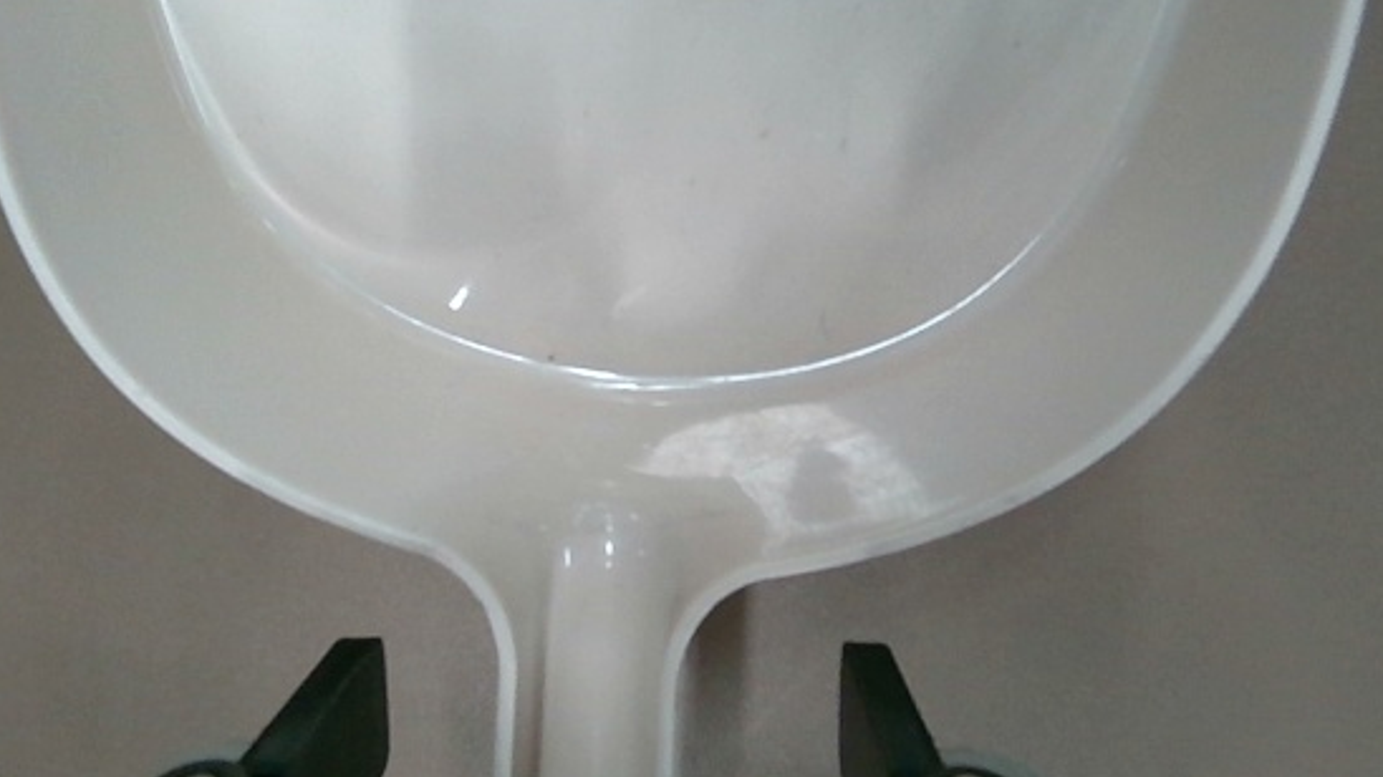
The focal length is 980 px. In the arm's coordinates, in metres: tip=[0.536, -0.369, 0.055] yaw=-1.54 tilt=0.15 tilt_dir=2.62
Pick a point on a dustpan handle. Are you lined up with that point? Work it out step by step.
Dustpan handle: at (604, 742)
Where the gripper would land: (625, 652)
Error right in the image ≈ -0.003 m
Error up in the image ≈ -0.015 m
Image right, in the arm's axes = (cos(yaw), sin(yaw)) = (cos(-1.54), sin(-1.54)) = (0.031, -1.000)
Image up, in the arm's axes = (-sin(yaw), cos(yaw)) = (1.000, 0.031)
Move = error right × image right + error up × image up = -0.003 × (0.031, -1.000) + (-0.015) × (1.000, 0.031) = (-0.015, 0.003) m
New position = tip + move = (0.536, -0.369) + (-0.015, 0.003) = (0.521, -0.366) m
Distance to move = √((-0.015)² + 0.003²) = 0.015 m
Lined up (within 0.02 m)? 0.015 < 0.02, so yes
